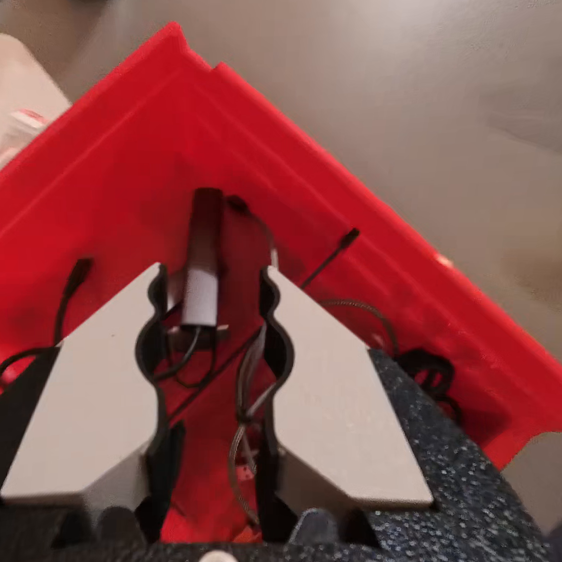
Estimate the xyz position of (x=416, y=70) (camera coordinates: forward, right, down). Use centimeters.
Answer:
(33.3, 9.6, -15.9)

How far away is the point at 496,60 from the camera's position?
0.342m

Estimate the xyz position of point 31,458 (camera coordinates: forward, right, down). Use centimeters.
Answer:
(5.9, -4.4, 3.1)

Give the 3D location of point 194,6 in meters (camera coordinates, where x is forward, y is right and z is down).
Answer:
(0.323, -0.076, -0.221)

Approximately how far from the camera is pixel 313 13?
333 millimetres

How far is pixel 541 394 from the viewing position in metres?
0.208

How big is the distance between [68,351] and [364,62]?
12.84 inches

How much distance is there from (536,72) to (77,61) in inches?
13.98

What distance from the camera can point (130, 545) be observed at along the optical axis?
4.8cm

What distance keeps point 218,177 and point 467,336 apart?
0.187 meters

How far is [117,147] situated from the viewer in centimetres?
22.5

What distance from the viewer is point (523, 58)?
1.131 feet

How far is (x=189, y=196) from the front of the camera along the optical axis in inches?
11.48

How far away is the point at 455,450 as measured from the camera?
0.075 meters

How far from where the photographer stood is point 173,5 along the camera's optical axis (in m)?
0.321
